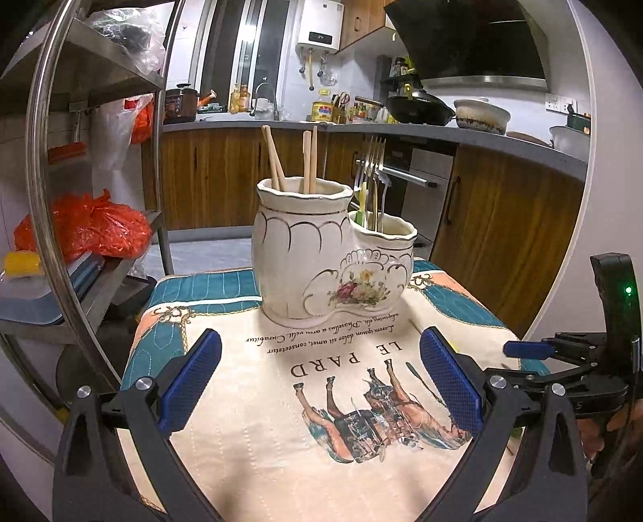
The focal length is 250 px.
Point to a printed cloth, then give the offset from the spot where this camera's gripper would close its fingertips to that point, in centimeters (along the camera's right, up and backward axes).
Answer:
(281,422), offset (-2.6, -7.8, -1.8)

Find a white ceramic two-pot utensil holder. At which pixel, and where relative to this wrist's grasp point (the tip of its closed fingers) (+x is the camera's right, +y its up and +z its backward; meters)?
[334,249], offset (0.013, 0.047, -0.072)

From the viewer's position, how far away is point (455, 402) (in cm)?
7.0

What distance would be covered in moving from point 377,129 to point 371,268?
0.91 meters

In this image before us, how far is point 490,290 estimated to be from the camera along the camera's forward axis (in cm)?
53.3

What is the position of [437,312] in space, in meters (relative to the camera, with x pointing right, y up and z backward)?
(0.151, -0.062, -0.284)

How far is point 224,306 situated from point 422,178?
27.40 inches

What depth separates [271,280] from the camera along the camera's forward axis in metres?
0.21

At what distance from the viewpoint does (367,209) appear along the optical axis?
0.29 metres

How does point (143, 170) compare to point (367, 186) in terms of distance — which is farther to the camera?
point (143, 170)

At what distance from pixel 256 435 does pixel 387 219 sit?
0.840ft

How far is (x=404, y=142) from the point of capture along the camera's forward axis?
0.81m

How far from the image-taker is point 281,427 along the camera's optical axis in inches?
5.70

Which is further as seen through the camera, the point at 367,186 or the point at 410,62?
the point at 410,62

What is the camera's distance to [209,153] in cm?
129.0

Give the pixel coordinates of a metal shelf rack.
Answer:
(37, 160)

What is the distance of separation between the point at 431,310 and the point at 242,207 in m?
1.45

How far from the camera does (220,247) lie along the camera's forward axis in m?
1.50

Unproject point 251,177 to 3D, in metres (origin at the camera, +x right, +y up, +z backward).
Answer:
(-0.419, 0.540, -1.453)

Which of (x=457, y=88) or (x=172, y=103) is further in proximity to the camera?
(x=172, y=103)
